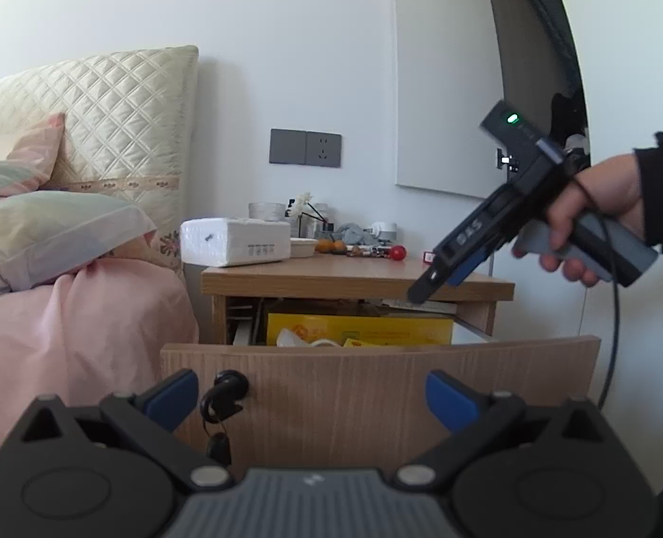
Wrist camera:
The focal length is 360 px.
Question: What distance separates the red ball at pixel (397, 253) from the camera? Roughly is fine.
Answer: The depth is 64 centimeters.

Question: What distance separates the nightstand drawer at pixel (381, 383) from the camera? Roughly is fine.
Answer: The depth is 23 centimeters.

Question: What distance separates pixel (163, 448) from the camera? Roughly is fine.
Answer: The depth is 6 centimeters.

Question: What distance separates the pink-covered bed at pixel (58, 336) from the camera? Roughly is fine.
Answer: The depth is 21 centimeters.

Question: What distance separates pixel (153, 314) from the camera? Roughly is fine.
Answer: The depth is 41 centimeters.

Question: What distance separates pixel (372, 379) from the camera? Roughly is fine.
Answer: The depth is 23 centimeters.

